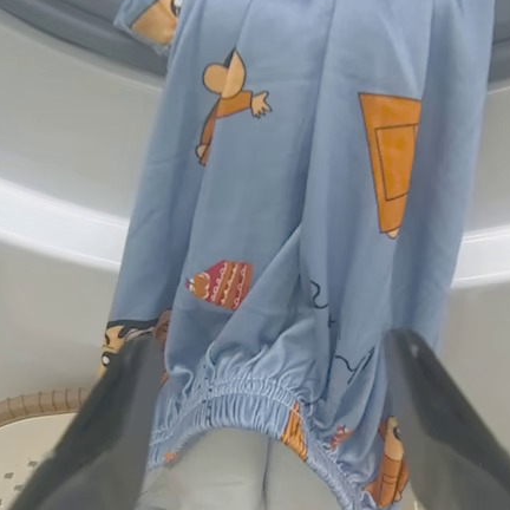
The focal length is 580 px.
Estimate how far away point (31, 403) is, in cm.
27.0
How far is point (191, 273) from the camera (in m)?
0.182
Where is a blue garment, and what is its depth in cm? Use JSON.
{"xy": [311, 5], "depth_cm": 15.2}
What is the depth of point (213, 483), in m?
0.218
